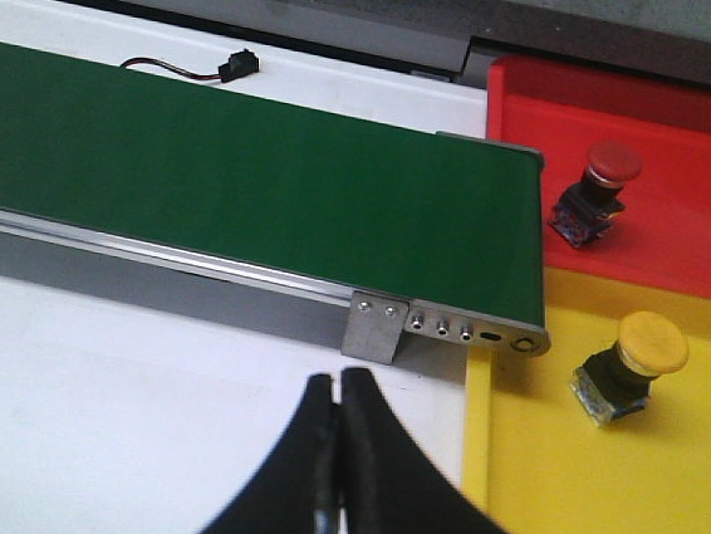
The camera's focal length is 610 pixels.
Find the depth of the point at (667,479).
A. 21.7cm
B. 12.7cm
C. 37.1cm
C.

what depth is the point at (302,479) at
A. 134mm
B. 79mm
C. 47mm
B.

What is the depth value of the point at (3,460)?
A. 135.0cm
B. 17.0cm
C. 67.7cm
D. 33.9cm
D.

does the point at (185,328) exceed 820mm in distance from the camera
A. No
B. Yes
A.

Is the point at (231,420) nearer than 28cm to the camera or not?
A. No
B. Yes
A.

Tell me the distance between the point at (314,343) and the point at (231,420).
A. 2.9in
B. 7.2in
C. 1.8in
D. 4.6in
A.

